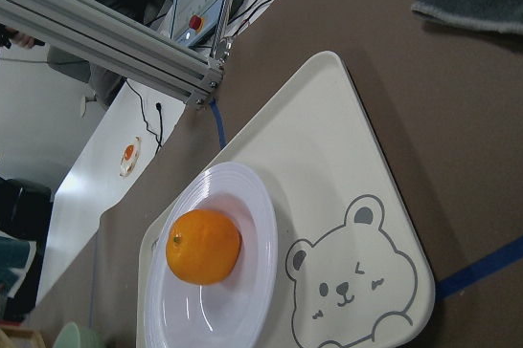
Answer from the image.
Looking at the orange @ [204, 240], how wide is it? [mm] -> Just about 69 millimeters.
please estimate depth for the orange @ [204, 240]
[mm] -> About 410 millimeters.
